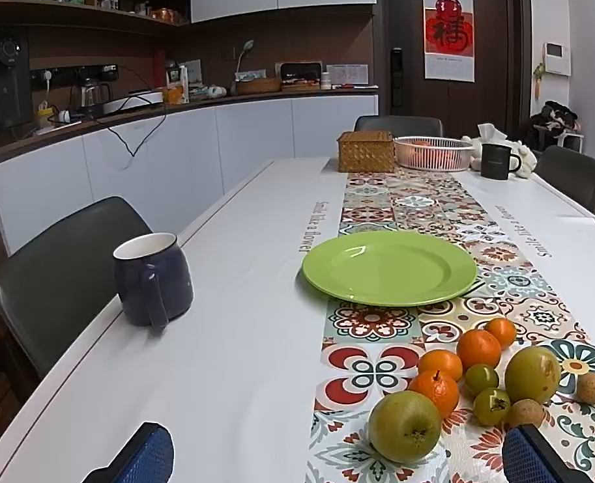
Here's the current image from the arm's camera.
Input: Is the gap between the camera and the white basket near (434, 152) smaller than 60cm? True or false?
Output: false
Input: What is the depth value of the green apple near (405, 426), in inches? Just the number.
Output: 8.8
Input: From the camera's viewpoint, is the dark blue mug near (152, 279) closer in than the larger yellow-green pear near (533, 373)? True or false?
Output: false
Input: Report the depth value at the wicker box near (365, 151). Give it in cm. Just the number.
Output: 109.2
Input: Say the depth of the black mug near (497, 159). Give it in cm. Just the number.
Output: 100.8
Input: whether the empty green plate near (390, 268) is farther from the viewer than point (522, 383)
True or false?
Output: true
